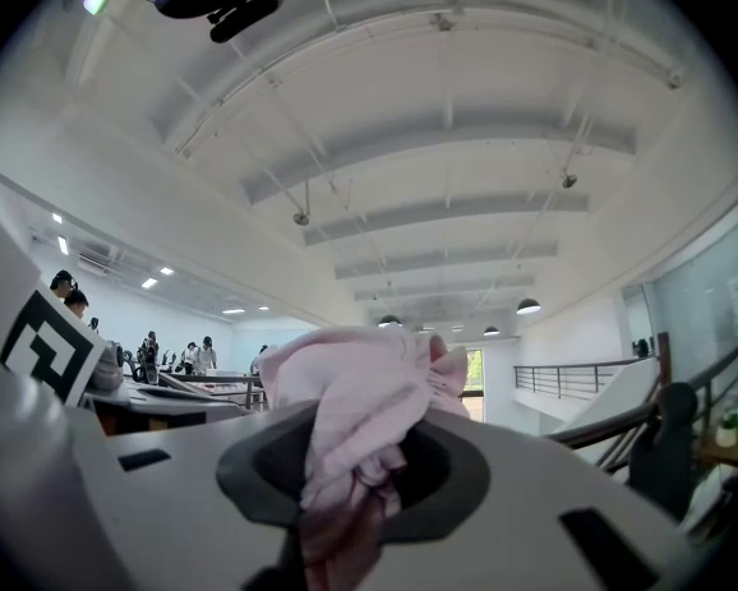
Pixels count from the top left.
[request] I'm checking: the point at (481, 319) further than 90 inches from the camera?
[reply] yep
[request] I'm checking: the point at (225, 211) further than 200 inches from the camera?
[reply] nope
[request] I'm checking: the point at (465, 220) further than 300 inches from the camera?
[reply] nope
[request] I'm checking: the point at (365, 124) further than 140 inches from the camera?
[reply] nope
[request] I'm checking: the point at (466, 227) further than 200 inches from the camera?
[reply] nope
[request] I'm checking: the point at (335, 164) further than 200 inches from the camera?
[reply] nope
